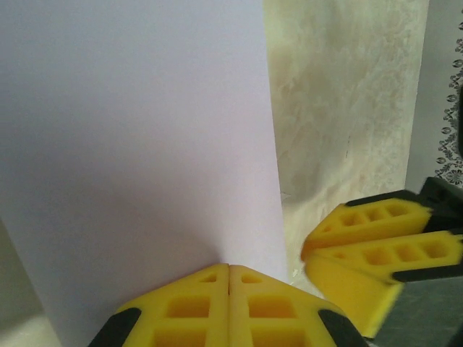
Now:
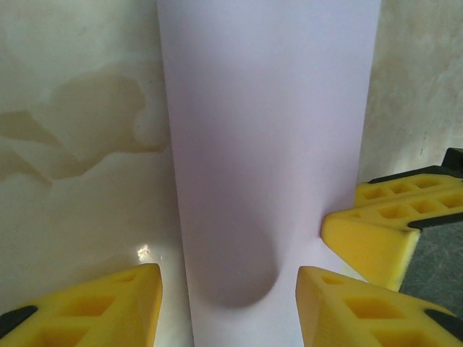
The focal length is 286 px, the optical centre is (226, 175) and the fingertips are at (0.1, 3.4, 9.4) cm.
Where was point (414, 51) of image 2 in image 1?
[334, 62]
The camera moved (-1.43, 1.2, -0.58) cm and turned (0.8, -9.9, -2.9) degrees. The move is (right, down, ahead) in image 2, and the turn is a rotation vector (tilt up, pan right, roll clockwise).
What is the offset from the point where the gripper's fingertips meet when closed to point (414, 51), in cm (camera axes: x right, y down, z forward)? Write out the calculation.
Same point in image 1: (334, 62)
Lens distortion: small, but there's too little parallax to triangulate reliably
Depth ≈ 20.3 cm
Right of the camera ≈ 13.6 cm
Down from the camera ≈ -9.0 cm
From the fingertips = (right, down, depth) - fingertips = (13.6, -9.0, 20.3) - (0.1, 3.4, 9.4) = (13.5, -12.4, 10.9) cm
Would closing now pinch that exact spot? no
